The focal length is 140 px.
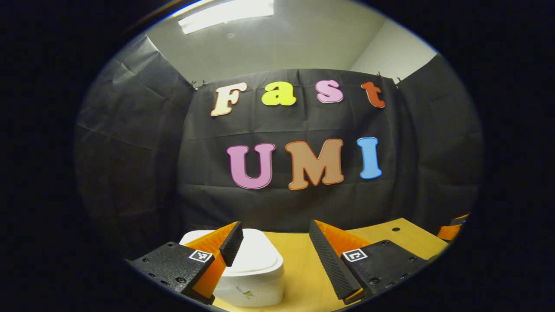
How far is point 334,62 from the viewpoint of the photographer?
161.2cm

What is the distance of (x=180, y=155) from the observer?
83.3 cm

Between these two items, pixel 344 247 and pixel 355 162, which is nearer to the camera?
pixel 344 247

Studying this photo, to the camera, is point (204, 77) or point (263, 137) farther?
point (204, 77)

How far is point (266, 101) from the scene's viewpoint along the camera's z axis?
0.854m

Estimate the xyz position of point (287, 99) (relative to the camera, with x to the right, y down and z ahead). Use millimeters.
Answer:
(66, -439, 835)

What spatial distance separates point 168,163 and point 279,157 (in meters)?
0.742

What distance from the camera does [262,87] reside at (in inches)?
34.82

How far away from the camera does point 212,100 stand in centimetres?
92.1

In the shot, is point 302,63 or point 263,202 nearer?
point 263,202

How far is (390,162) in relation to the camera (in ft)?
2.039

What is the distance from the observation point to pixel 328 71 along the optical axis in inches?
32.44

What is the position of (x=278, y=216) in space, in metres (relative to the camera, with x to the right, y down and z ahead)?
(0.002, 0.403, 0.763)

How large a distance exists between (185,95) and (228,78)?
1.342ft

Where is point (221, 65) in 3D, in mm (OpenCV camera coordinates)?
(-954, -1764, 1668)

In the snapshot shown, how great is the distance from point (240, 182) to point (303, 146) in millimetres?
439

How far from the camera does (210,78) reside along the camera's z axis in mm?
1933

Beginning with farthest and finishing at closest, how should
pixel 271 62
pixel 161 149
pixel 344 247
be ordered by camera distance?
pixel 271 62, pixel 161 149, pixel 344 247

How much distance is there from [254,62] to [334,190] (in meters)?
2.322

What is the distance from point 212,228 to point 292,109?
108.3 centimetres

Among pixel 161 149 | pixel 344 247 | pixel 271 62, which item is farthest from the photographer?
pixel 271 62

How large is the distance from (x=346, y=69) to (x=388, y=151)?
2.111 m

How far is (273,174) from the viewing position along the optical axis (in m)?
0.769
